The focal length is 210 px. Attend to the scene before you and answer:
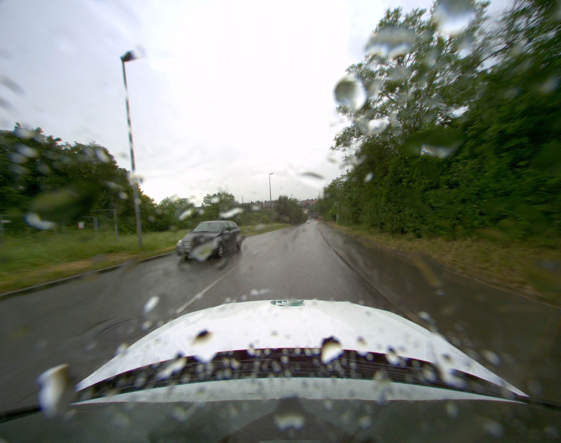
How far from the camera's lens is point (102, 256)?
752 cm

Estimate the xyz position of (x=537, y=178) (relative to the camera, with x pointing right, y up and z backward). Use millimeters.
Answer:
(5450, 881, -4525)

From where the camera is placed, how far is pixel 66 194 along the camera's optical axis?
2057 centimetres

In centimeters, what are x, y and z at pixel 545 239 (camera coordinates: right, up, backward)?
(513, -37, -412)

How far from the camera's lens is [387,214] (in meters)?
11.1

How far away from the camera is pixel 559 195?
403 cm

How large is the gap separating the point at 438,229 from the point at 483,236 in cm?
166

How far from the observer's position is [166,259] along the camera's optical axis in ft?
27.8

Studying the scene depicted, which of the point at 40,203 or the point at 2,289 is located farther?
the point at 40,203

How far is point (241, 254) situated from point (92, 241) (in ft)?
20.0

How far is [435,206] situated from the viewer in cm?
730

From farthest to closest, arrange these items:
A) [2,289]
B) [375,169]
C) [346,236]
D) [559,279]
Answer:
[346,236]
[375,169]
[2,289]
[559,279]

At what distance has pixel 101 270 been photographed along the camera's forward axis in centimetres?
633

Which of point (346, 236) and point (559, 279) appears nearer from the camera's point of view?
point (559, 279)

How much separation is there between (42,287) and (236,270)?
4391 mm

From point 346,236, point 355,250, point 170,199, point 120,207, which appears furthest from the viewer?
point 170,199

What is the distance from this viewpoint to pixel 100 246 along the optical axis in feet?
25.2

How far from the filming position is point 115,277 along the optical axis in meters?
5.86

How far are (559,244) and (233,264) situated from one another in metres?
7.85

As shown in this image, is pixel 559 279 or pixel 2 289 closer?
pixel 559 279

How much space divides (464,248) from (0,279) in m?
11.5

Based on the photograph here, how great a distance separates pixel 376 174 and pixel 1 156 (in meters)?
27.2

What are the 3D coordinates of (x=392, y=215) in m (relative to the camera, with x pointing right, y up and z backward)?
(5.29, 0.24, -10.24)
